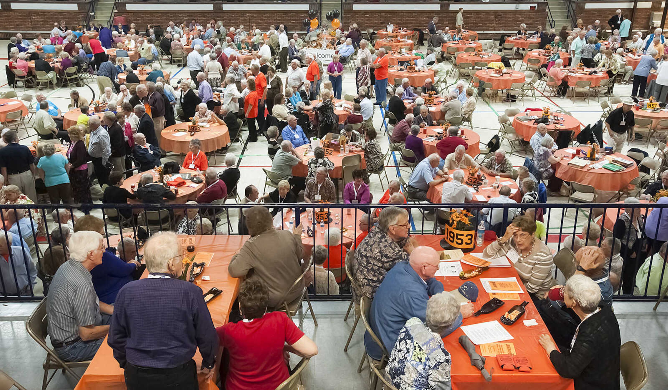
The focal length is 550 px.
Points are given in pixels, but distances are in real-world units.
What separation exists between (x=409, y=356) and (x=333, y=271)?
2.79 metres

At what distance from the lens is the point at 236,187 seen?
8609mm

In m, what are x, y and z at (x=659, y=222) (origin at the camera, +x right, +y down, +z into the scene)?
(3.61, 0.30, 6.12)

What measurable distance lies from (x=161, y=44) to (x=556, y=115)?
15799mm

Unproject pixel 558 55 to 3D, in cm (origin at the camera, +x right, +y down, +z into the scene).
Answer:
(696, -434, 1712)

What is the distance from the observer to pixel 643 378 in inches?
135

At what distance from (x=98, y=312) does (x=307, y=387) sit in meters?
1.68

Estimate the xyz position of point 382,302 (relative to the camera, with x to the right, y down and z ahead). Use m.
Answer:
(0.34, 0.76, 3.90)

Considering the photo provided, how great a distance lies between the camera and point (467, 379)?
344cm

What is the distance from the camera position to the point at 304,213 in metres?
7.15

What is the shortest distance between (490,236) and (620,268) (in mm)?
1561

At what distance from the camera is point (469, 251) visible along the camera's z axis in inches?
196

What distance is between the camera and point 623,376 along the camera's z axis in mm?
3684

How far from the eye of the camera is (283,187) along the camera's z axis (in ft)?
24.8

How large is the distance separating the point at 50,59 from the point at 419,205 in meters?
16.8

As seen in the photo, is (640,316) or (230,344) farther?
(640,316)

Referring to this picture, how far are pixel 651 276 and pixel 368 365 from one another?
3189 millimetres

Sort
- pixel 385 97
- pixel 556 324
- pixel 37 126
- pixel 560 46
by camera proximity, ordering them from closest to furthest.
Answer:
pixel 556 324
pixel 37 126
pixel 385 97
pixel 560 46

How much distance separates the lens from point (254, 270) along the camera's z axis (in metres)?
4.45

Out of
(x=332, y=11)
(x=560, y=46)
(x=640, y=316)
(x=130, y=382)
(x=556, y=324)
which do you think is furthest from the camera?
(x=332, y=11)

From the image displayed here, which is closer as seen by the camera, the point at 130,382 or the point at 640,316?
the point at 130,382

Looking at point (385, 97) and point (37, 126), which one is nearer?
point (37, 126)

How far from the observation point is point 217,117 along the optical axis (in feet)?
37.1
